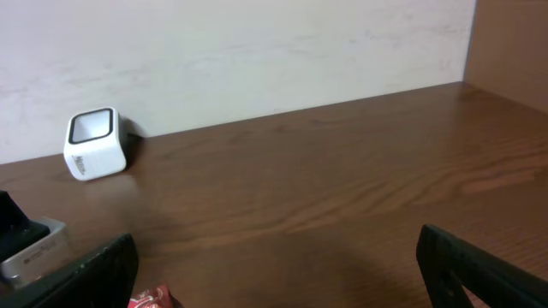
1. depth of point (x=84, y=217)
That's 15.4 inches.
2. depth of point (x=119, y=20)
That's 18.7 inches.
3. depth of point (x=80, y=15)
That's 18.3 inches.
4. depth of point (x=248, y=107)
That's 23.0 inches.
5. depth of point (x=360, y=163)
That's 16.3 inches.
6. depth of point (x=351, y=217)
That's 12.8 inches.
